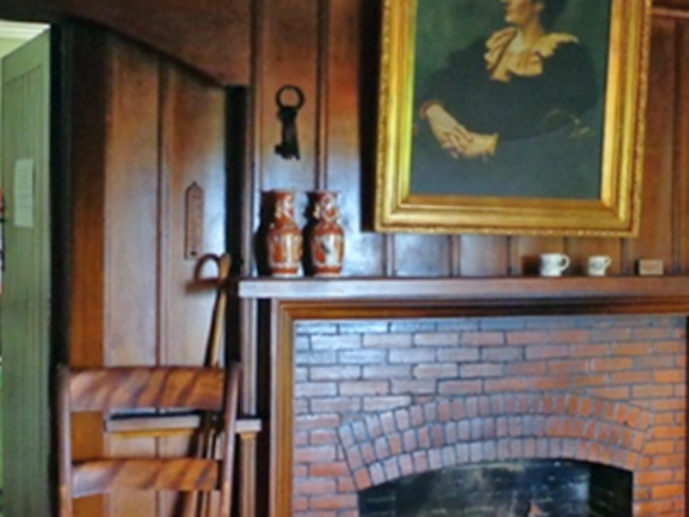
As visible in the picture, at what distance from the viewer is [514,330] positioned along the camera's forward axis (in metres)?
3.50

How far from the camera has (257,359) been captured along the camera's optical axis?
3243 mm

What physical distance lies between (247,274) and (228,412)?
44 centimetres

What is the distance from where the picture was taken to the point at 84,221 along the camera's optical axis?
10.5 feet

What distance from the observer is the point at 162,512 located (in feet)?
10.8

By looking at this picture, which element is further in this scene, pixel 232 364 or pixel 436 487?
pixel 436 487

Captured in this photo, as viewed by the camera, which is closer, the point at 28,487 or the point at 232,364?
the point at 232,364

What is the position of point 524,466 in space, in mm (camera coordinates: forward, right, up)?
(3856, 656, -754)

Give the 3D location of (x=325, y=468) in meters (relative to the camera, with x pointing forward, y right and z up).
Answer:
(3.32, -0.05, -0.64)

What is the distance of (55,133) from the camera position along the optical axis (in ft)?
11.0

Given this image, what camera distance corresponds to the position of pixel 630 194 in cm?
348

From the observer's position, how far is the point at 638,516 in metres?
3.67

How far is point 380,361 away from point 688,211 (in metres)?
1.24

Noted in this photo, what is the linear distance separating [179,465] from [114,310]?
0.53 metres

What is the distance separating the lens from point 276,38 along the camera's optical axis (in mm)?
3231

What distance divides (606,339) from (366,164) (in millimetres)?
1048

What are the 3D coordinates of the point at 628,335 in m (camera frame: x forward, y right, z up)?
(3.64, 0.99, -0.27)

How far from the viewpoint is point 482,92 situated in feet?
10.9

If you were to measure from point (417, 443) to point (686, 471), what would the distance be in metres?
1.04

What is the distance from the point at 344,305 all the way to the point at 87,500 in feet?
3.03
